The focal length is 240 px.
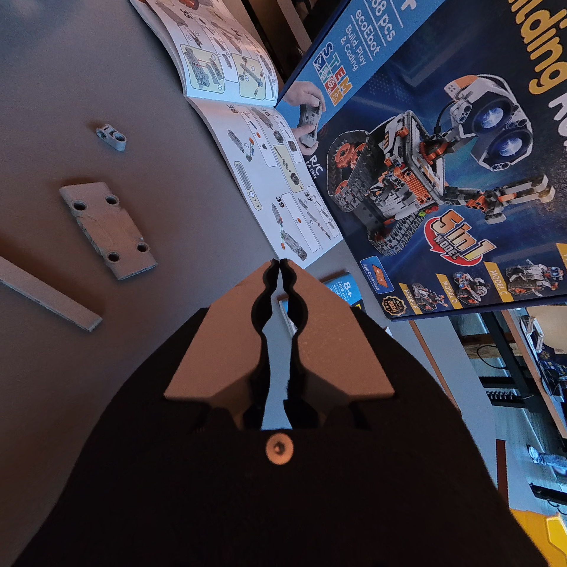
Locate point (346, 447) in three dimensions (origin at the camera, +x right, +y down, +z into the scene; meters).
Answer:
(0.013, 0.035, 0.050)

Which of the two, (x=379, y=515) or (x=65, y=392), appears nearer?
(x=379, y=515)

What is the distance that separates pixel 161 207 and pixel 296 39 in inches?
17.43

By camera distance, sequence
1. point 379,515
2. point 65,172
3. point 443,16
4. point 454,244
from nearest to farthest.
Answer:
point 379,515 → point 65,172 → point 443,16 → point 454,244

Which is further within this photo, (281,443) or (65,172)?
(65,172)

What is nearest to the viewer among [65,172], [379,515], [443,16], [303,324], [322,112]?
[379,515]

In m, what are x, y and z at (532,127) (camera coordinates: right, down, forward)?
(0.180, -0.114, 0.173)

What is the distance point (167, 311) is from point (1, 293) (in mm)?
70

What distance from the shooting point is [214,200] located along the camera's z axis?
0.198 meters

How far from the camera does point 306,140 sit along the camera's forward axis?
0.937 feet

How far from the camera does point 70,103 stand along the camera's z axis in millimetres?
148

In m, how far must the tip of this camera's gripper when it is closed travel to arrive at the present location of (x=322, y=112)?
0.208

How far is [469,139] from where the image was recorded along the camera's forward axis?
196 millimetres

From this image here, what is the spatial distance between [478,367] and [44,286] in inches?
146.82

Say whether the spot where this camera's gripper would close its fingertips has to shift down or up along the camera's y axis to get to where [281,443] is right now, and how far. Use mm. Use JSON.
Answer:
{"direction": "down", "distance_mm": 48}

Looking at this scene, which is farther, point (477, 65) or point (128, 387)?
point (477, 65)

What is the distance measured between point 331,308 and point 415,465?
0.182 feet

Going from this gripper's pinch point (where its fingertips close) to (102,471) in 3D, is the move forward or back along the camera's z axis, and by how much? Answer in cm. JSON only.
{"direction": "back", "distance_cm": 10.3}

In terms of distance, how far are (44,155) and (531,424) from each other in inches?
234.35

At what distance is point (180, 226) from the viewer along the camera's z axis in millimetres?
172

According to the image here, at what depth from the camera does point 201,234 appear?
0.595 feet

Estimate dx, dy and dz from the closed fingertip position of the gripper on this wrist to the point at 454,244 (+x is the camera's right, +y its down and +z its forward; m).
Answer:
(0.172, -0.026, 0.084)

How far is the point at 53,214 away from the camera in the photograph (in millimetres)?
127

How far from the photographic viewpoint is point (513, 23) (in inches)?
6.20

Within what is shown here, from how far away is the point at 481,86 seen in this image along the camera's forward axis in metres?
0.179

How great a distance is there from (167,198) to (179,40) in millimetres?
141

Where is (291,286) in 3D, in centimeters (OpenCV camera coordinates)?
(0.4, 0.1, 11.0)
